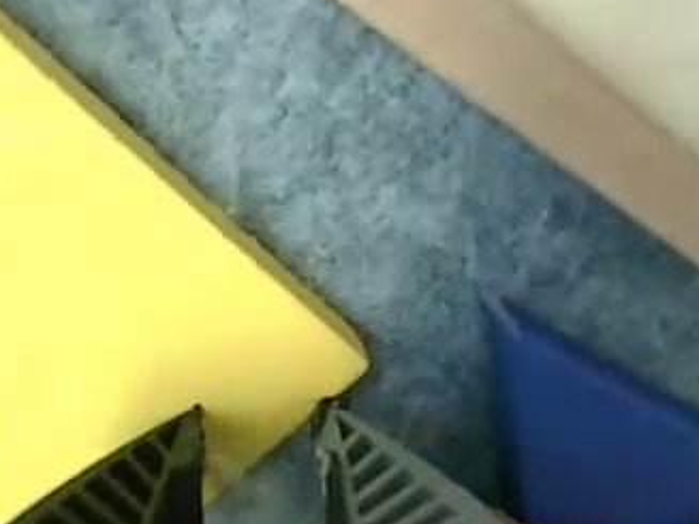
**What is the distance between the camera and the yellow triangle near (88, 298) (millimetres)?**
Roughly 107mm from the viewpoint.

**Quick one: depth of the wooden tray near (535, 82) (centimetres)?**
Maybe 10cm.

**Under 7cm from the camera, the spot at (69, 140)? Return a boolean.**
False

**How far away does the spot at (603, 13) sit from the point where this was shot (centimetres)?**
It's roughly 11cm from the lens.

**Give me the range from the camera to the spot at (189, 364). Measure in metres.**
The spot at (189, 364) sits about 0.11m away.

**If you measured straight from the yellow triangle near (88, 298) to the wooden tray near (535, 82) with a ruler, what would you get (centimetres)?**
Close to 5cm.

